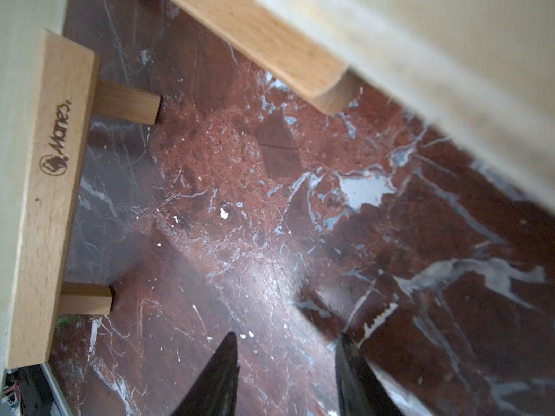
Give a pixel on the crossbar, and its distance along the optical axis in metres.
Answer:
(52, 202), 0.130 metres

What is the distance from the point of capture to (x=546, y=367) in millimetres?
71

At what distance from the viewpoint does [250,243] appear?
12.8 cm

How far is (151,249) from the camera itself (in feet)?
0.57

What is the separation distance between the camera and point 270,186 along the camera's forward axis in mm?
120

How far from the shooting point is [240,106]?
12.7 centimetres

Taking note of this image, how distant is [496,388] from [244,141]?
139 millimetres

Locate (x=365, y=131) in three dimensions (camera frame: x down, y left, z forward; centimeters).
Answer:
(-3.0, -3.6, 9.6)

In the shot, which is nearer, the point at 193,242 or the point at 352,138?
the point at 352,138

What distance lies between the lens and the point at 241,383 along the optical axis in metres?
0.14

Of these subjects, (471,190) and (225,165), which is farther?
(225,165)

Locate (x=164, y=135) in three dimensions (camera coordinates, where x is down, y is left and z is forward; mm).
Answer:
(-46, 76, 160)

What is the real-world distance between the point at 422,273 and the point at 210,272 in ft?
0.37

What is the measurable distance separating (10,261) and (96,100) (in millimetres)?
97

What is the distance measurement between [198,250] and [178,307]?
0.04 metres

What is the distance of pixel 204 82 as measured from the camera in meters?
0.14

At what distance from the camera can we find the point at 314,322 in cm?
11.0

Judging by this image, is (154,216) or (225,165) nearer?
(225,165)
